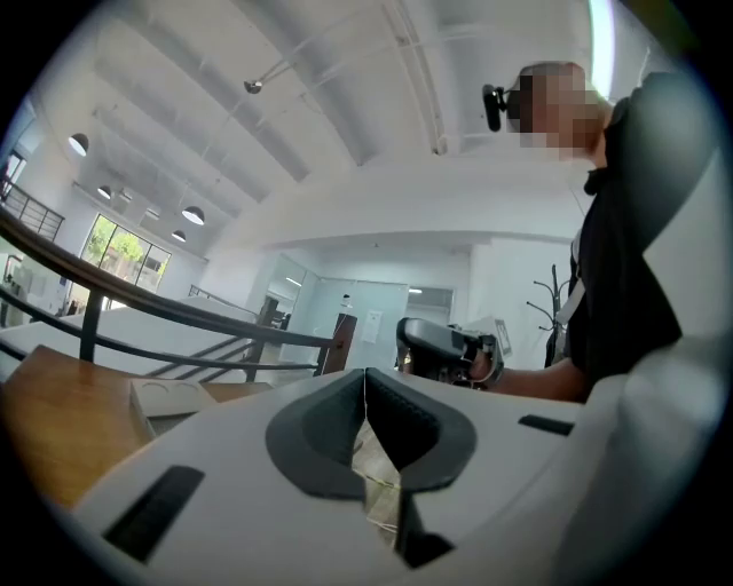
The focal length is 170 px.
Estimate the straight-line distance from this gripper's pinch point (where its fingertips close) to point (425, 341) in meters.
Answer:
0.072

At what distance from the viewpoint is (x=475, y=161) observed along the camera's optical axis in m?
1.603

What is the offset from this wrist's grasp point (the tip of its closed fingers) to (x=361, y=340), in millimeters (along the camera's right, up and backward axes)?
(-112, -1107, -3608)

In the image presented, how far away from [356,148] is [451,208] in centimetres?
183.1

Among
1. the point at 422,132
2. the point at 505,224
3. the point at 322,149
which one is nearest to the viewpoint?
the point at 505,224

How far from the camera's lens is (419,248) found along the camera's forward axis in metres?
3.753

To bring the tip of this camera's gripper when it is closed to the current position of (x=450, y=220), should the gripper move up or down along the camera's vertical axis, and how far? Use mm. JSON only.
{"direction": "up", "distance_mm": 706}

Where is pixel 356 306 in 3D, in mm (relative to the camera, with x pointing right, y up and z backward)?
(-219, -424, -4036)

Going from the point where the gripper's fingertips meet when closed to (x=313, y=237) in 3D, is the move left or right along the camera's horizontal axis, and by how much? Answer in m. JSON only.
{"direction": "left", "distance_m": 0.729}

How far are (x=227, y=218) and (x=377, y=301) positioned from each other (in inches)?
213.67

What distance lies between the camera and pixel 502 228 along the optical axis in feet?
4.126

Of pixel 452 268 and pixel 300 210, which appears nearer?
pixel 300 210

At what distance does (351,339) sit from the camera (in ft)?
5.519

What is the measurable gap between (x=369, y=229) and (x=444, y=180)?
3.472ft

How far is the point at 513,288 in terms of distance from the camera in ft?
3.699

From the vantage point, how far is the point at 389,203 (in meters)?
1.887

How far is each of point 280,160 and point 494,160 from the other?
3509mm

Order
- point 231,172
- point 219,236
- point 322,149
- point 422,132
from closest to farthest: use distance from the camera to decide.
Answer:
point 422,132 < point 322,149 < point 231,172 < point 219,236

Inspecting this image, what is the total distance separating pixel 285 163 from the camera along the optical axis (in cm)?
275.4

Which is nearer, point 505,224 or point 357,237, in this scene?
point 505,224

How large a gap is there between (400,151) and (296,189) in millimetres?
2169

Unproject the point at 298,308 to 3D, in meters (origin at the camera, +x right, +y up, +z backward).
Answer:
(-1.756, -0.526, -4.286)

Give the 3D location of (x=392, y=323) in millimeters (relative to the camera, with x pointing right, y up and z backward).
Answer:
(550, -740, -3553)

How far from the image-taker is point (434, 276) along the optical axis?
3461 mm

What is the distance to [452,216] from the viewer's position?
1.498 meters

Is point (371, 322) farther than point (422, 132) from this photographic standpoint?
Yes

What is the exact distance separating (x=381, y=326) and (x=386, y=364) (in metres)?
0.794
